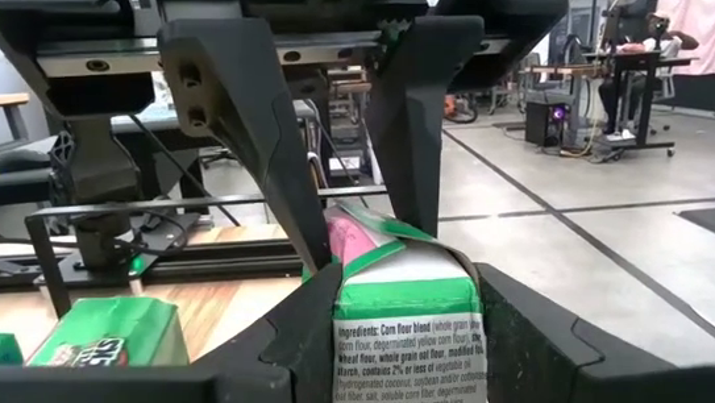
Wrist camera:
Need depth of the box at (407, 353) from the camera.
~8.6 cm.

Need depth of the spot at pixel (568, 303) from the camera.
~178.8 cm.

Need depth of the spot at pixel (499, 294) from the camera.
~8.6 cm.

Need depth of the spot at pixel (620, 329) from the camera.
~159.3 cm.

